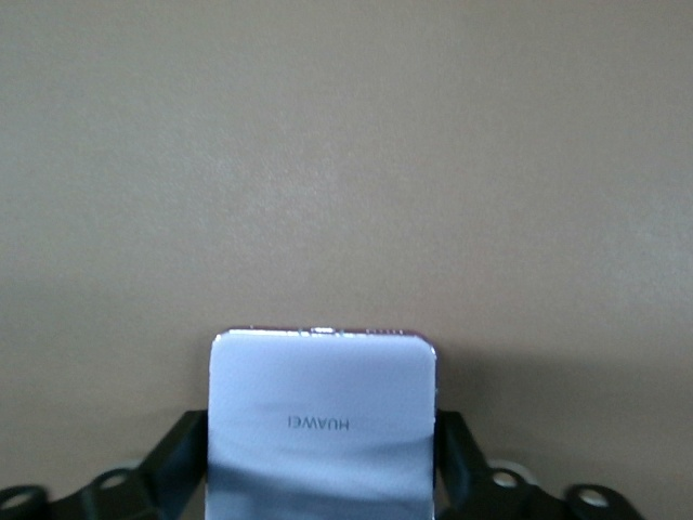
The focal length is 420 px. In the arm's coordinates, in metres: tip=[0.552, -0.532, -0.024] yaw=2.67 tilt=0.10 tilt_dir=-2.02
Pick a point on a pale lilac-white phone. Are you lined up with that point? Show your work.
Pale lilac-white phone: pixel (323, 412)
Spot straight below the gripper: (323, 423)
Offset right in the image ≈ 0.003 m
Offset up in the image ≈ 0.017 m
Image right, in the arm's axes = (cos(yaw), sin(yaw)) = (cos(2.67), sin(2.67)) = (-0.891, 0.454)
Image up, in the arm's axes = (-sin(yaw), cos(yaw)) = (-0.454, -0.891)
Move = offset right × image right + offset up × image up = 0.003 × (-0.891, 0.454) + 0.017 × (-0.454, -0.891) = (-0.010, -0.014) m
Target = tip + move = (0.552, -0.532) + (-0.010, -0.014) = (0.542, -0.546) m
Distance to move = √((-0.010)² + (-0.014)²) = 0.017 m
Lined up (within 0.02 m)? 0.017 < 0.02, so yes
